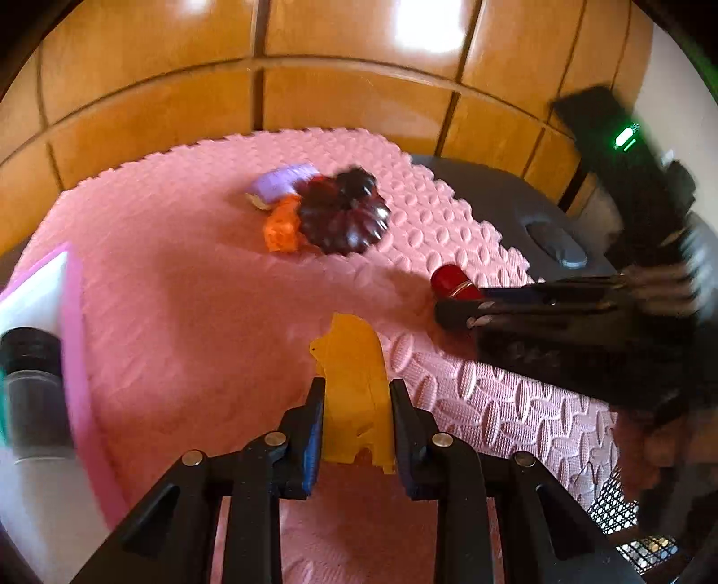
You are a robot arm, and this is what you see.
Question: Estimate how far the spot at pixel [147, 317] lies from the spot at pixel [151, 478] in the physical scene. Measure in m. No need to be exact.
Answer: Roughly 0.10 metres in a straight line.

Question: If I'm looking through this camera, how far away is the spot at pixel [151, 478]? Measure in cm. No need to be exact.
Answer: I'd estimate 9 centimetres.

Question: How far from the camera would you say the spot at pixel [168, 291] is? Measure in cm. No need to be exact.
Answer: Close to 16 centimetres.

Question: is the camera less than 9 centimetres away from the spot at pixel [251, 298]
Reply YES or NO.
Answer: NO

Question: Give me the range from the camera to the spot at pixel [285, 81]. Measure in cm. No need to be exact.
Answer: 31 centimetres from the camera.

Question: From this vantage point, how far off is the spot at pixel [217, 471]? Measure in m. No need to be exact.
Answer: It's about 0.06 metres away.

